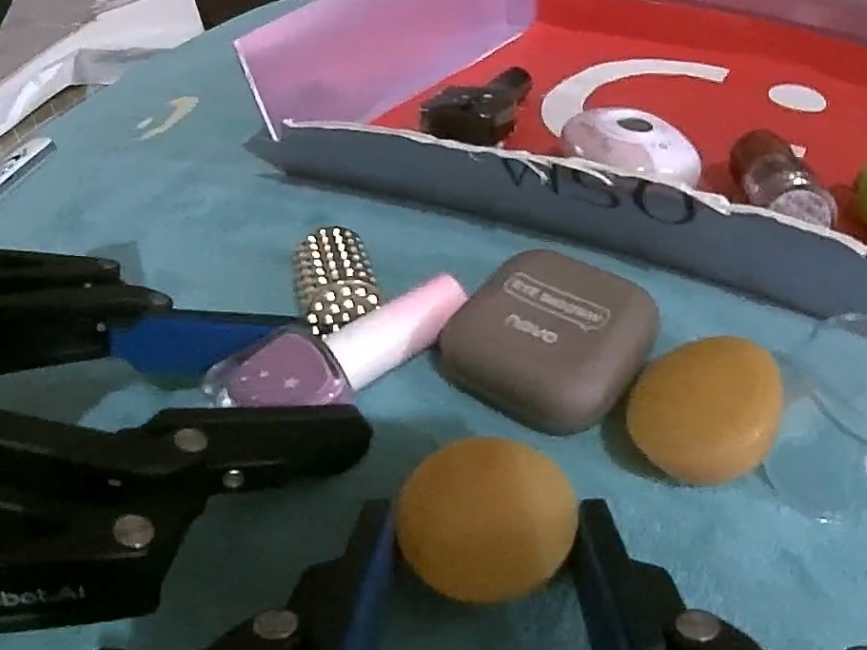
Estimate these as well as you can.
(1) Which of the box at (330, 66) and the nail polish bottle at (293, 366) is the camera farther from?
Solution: Between the nail polish bottle at (293, 366) and the box at (330, 66), the one that lies farther from the camera is the box.
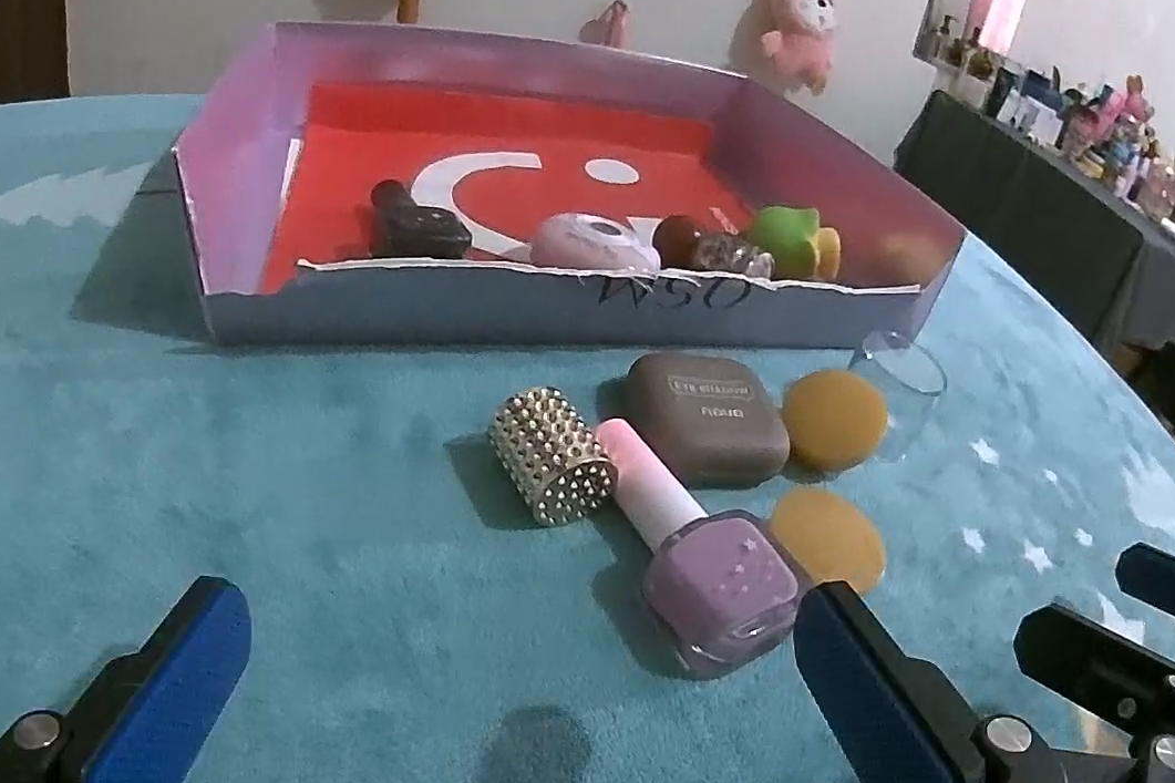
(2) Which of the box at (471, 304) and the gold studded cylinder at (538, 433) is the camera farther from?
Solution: Between the gold studded cylinder at (538, 433) and the box at (471, 304), the one that lies farther from the camera is the box.
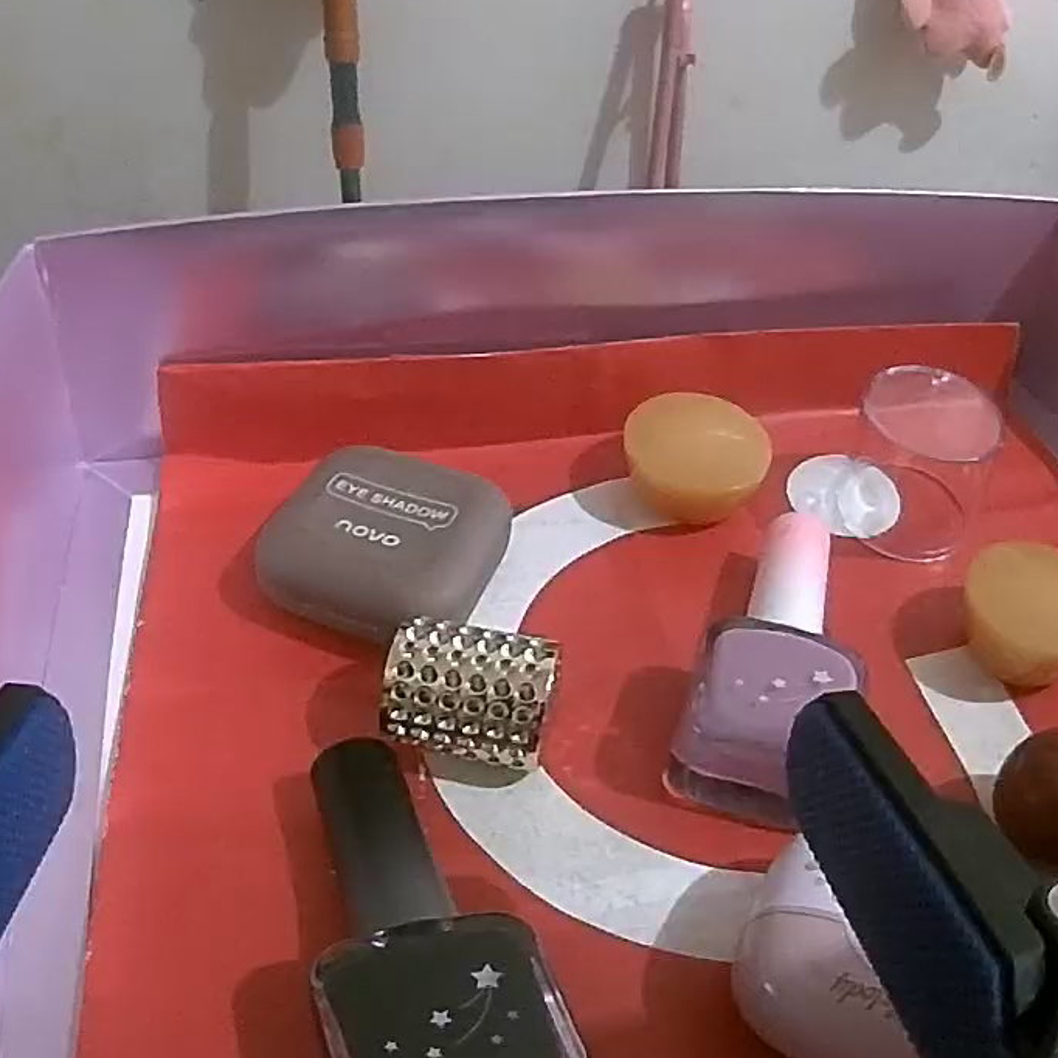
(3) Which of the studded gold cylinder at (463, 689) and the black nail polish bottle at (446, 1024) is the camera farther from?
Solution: Between the black nail polish bottle at (446, 1024) and the studded gold cylinder at (463, 689), the one that lies farther from the camera is the studded gold cylinder.
